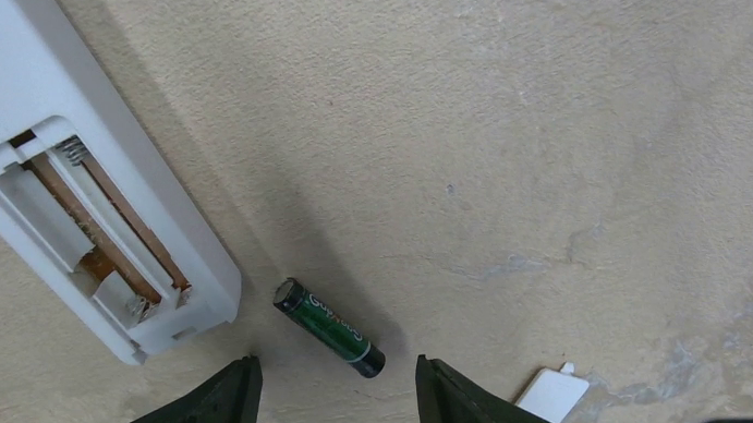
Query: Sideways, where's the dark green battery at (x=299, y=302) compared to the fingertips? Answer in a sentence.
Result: The arm's lateral step to align the jaws with the dark green battery at (x=299, y=302) is 11 millimetres left.
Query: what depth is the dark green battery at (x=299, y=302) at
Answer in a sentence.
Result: As far as I can tell, the dark green battery at (x=299, y=302) is 137 millimetres from the camera.
